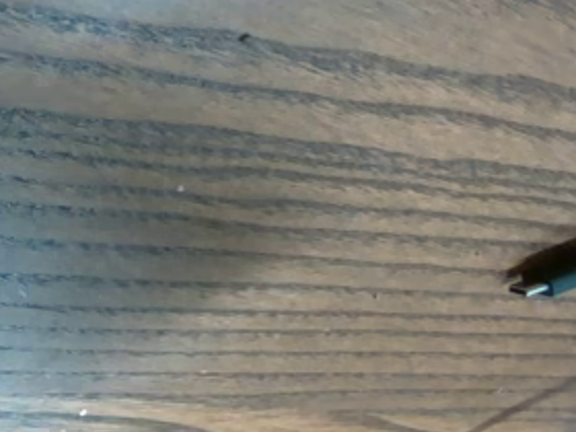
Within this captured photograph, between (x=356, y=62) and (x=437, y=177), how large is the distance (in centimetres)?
3.9

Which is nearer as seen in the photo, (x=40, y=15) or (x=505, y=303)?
(x=40, y=15)

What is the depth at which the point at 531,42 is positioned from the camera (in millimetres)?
151

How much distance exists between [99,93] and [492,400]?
16.7cm

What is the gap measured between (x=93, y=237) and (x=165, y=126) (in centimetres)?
2.6

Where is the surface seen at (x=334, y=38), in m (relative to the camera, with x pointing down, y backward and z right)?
(-0.034, -0.129, 0.009)

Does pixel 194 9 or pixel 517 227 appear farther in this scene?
pixel 517 227

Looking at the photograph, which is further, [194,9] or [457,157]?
[457,157]

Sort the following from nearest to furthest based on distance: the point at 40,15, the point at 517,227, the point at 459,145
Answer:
the point at 40,15, the point at 459,145, the point at 517,227

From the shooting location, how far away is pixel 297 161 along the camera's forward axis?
5.50 inches

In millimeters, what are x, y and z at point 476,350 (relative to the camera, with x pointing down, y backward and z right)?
(40, -203, 55)

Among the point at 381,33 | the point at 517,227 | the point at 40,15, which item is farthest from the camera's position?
the point at 517,227

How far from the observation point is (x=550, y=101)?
16.3 cm

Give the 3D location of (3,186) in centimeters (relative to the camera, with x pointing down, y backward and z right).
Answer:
(-0.5, -11.4, -5.0)

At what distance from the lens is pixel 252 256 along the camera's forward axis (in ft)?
0.481

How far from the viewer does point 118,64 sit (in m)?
0.113

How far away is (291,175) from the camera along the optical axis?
5.54 inches

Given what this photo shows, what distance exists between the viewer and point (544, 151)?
171 mm

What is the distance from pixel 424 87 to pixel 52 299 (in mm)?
89

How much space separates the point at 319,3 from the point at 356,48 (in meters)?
0.013

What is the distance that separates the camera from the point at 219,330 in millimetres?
153

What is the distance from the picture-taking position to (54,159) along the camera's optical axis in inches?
4.56

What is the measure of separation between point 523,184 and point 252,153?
3.06 inches
